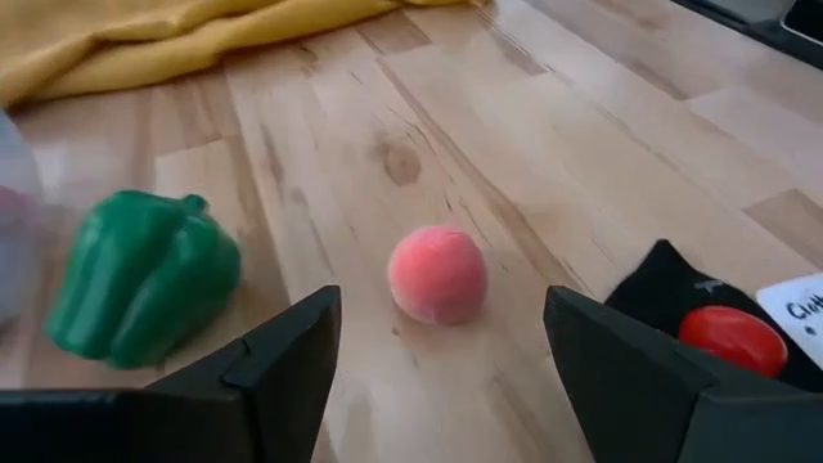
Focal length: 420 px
gripper-frame up/down to the red ball seen at [722, 329] (millimetres)	down: 9
claw tip to the green pepper distance (millimetres)	87
fingertip-to-fuzzy pink-red ball seen at [439, 283] distance (millimetres)	21
side shift to align with the red ball seen at [722, 329] (millimetres)	right: 77
lens-to-red ball seen at [722, 329] distance (millimetres)	116
